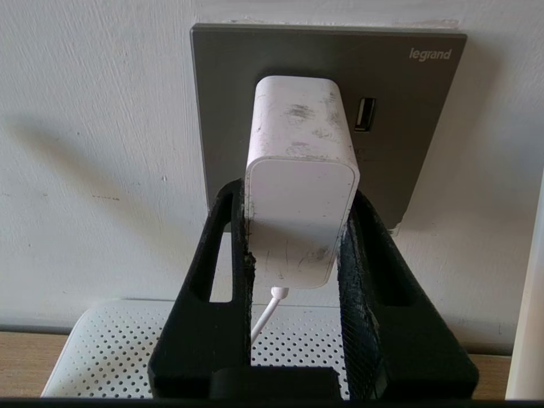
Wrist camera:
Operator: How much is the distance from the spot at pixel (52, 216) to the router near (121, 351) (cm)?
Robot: 7.5 centimetres
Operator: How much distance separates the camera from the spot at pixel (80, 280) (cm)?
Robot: 20.5 centimetres
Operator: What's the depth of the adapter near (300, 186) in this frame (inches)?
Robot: 3.9 inches
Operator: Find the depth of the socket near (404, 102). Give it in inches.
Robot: 5.0 inches
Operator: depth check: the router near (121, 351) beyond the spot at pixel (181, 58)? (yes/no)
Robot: Yes
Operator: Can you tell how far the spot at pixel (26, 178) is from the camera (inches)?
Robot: 6.4 inches
